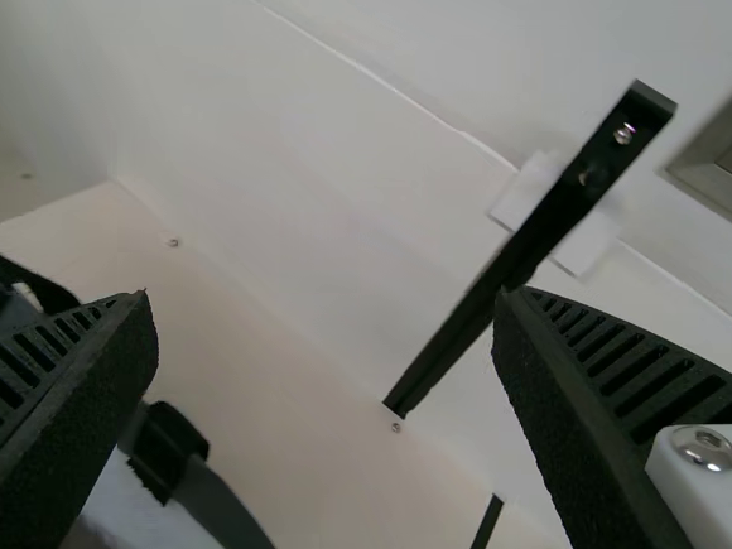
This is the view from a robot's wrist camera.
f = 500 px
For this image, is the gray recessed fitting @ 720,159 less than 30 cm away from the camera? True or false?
False.
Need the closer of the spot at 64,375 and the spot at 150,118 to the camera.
The spot at 64,375.
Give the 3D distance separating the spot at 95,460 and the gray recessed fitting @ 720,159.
Around 59.4 cm.
